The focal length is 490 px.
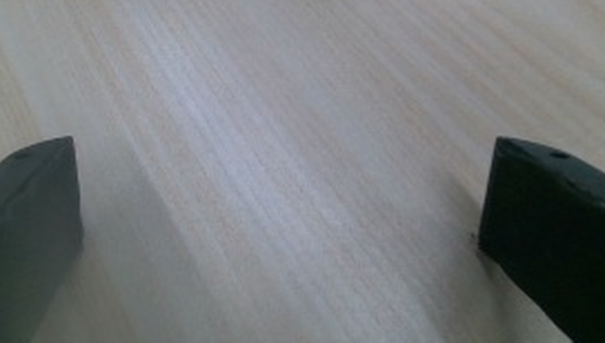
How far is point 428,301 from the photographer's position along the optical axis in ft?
0.33

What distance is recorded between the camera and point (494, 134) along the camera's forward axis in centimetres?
11.8

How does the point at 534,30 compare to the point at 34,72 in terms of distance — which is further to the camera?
the point at 534,30

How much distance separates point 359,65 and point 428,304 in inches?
2.26

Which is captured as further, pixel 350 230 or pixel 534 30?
pixel 534 30

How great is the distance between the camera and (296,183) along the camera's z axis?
107 millimetres

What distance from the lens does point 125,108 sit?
110 mm

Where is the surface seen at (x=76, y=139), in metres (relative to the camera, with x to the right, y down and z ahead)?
(-0.052, -0.007, 0.106)

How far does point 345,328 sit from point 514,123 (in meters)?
0.06

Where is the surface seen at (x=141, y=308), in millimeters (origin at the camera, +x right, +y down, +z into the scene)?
(-31, 27, 93)

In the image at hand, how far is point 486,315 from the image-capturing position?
3.96 inches

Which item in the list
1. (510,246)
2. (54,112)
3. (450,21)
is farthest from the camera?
(450,21)

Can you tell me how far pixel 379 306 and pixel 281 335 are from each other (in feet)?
0.07

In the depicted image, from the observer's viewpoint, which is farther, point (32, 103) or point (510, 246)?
point (32, 103)

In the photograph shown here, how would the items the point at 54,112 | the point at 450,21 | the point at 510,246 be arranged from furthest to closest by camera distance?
the point at 450,21
the point at 54,112
the point at 510,246

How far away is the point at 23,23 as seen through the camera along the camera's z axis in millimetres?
117

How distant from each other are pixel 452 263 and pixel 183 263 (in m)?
0.05

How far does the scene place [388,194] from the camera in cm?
10.9

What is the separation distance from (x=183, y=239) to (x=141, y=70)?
0.04 meters

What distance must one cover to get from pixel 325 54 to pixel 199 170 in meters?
0.04

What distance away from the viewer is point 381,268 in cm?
10.2

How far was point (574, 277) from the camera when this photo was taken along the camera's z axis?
7.4cm

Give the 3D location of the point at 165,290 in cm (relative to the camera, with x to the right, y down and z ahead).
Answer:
(-2.7, 2.3, 9.5)
